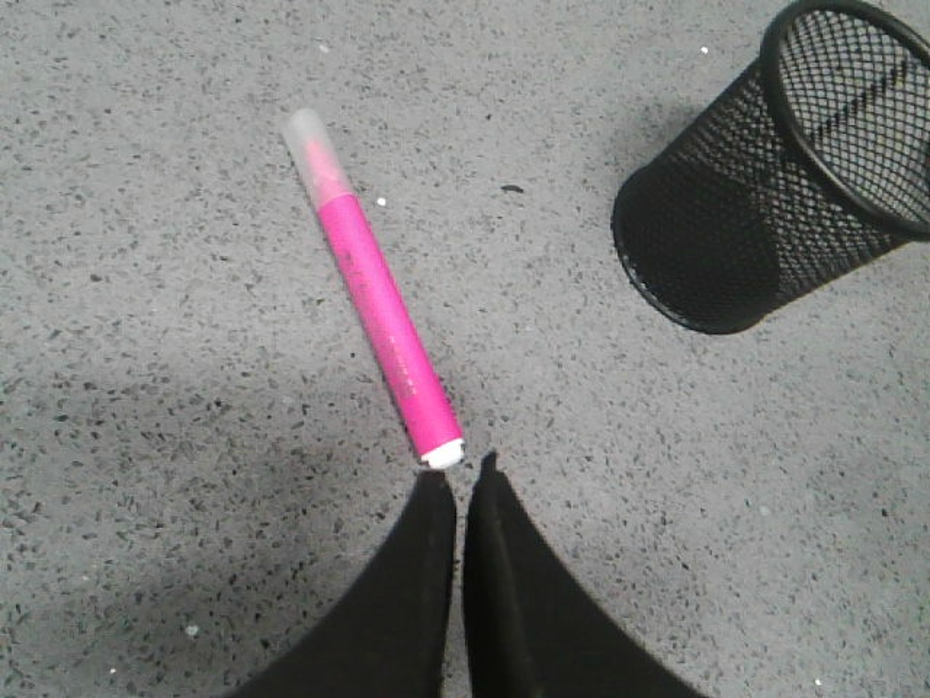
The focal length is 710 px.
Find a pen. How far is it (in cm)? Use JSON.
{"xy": [433, 429], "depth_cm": 22.8}
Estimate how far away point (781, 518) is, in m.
0.28
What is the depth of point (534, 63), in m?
0.32
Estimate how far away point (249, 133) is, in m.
0.26
